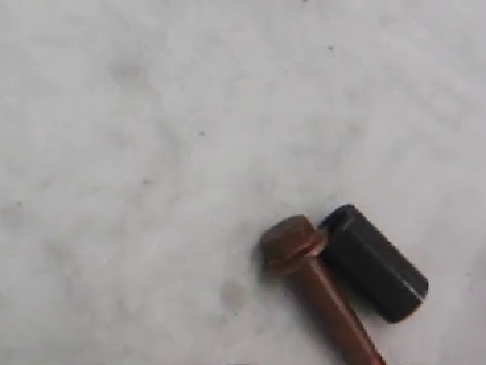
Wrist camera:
Tell me the actual length of the loose black sleeve. Use cm. Round it. Use a full sentence.
Answer: Based on the photo, the length of the loose black sleeve is estimated at 4 centimeters.
The copper bolt near (322, 295) and the loose black sleeve near (374, 262): distance? Use cm. Round it. Use a full sentence.
Answer: A string stretched from the copper bolt to the loose black sleeve would measure 2 centimeters.
camera to the copper bolt distance pls
Use cm. Round it. Use a full sentence.
Answer: The copper bolt appears at a camera distance of 18 centimeters.
